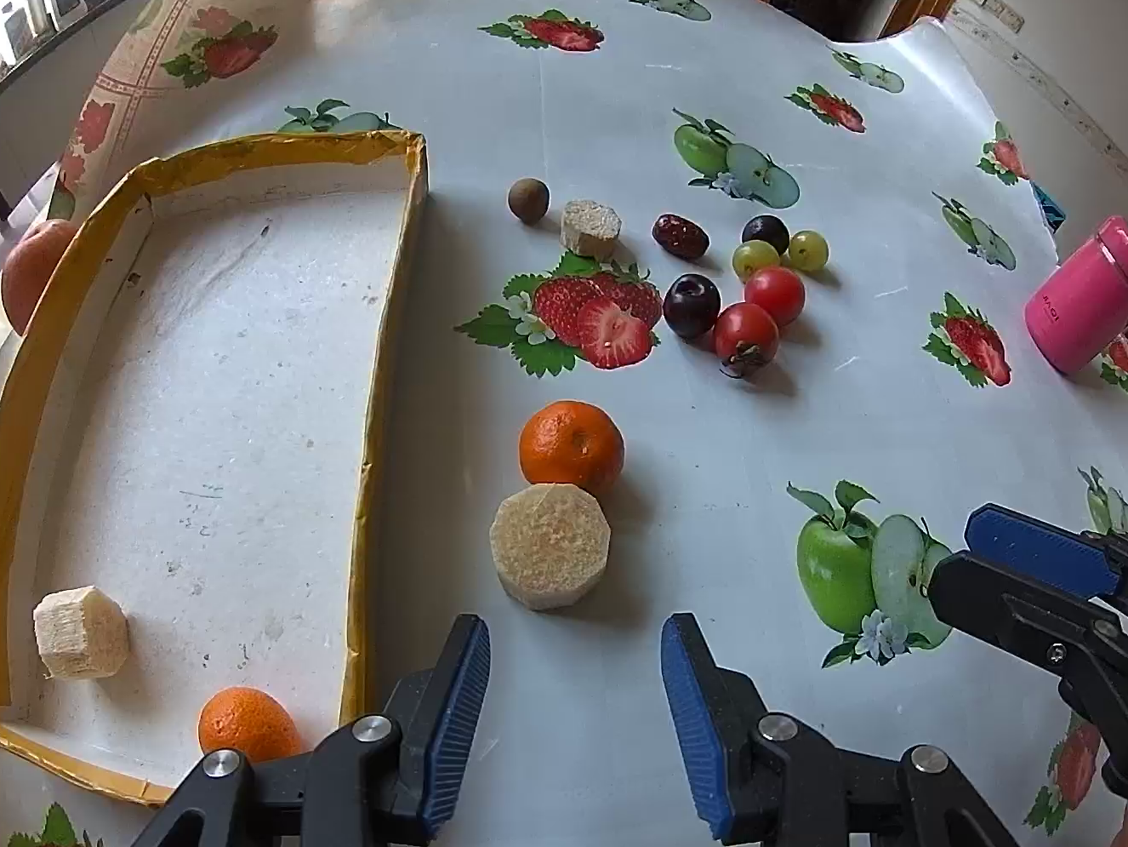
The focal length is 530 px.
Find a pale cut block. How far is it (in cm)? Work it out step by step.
Pixel: (549, 532)
Endpoints: (491, 546), (608, 546)
Span in pixels = 608 - 491 = 117 px
True span ≈ 3.6 cm
Distance from the camera = focal length * true span / span in pixels = 530 * 3.6 / 117 = 16.3 cm
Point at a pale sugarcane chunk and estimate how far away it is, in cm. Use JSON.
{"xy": [592, 225], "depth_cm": 23.0}
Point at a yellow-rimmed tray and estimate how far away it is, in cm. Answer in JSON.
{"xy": [185, 452], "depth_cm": 17.6}
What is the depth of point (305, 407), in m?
0.190
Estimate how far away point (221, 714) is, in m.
0.120
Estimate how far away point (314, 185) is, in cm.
22.6
